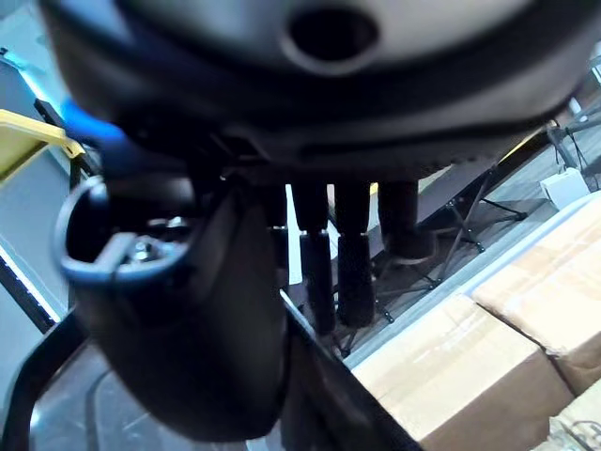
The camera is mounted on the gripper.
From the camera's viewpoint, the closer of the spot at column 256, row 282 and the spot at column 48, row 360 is the spot at column 256, row 282.
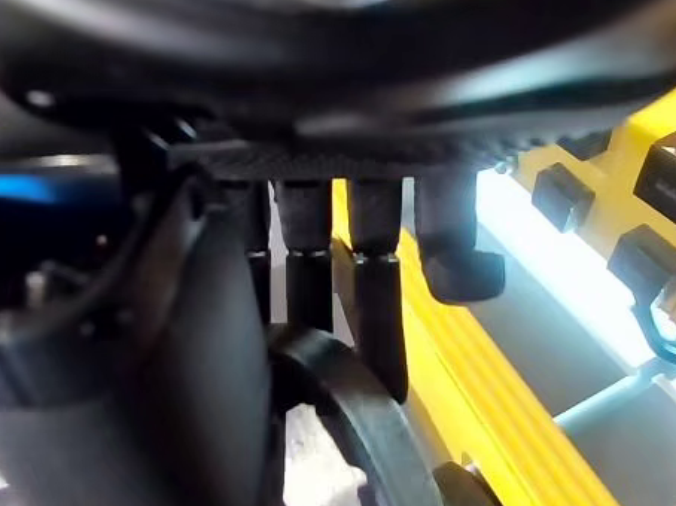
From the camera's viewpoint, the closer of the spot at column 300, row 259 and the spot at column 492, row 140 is the spot at column 492, row 140.
